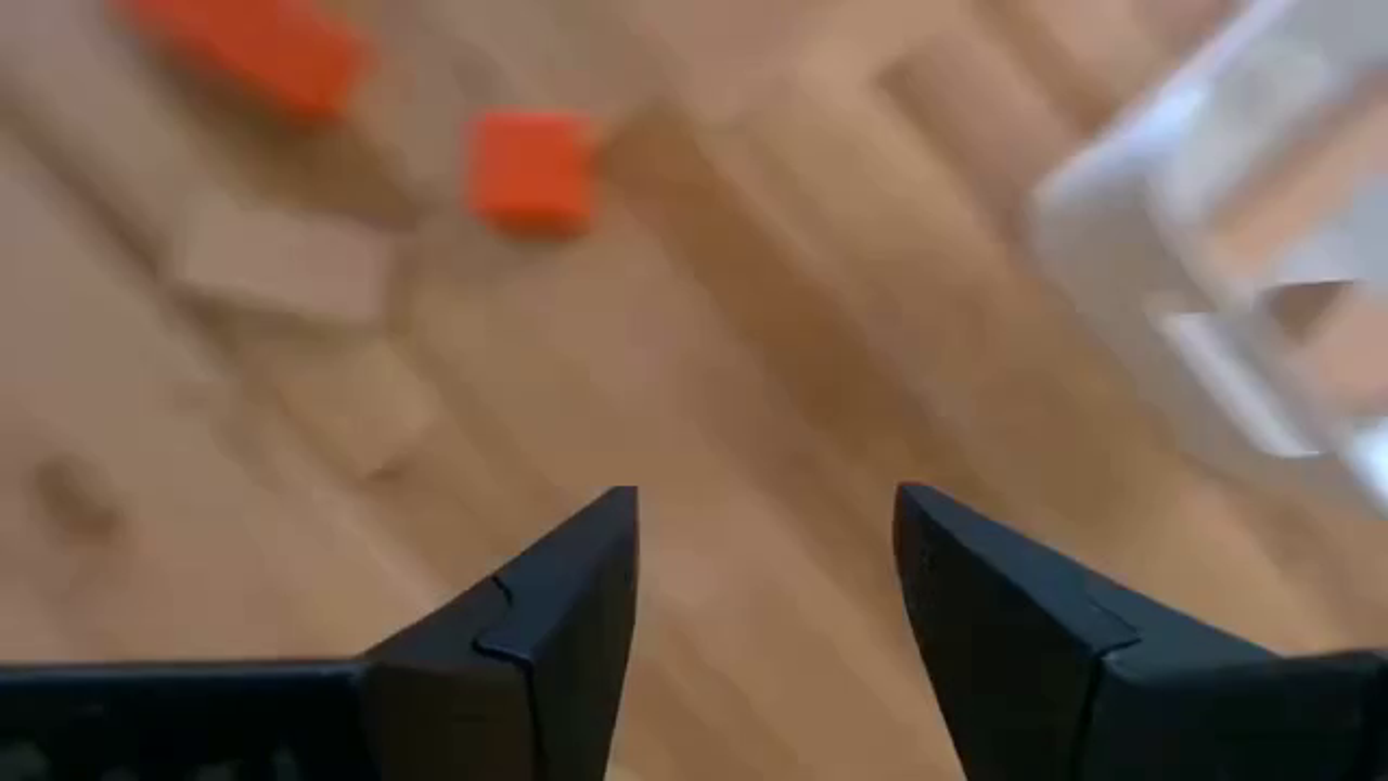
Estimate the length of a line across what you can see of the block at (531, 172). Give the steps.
True size ≈ 3.4 cm
Edge pixels: (471, 172), (588, 172)
Apparent size = 588 - 471 = 117 px
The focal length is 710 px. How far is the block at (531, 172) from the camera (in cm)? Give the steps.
Distance from the camera = focal length * true size / apparent size = 710 * 3.4 / 117 = 20.6 cm
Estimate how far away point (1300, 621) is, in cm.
26.0
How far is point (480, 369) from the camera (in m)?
0.235
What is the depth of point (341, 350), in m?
0.231
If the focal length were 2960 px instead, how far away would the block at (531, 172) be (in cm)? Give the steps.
Distance from the camera = focal length * true size / apparent size = 2960 * 3.4 / 117 = 86.0 cm
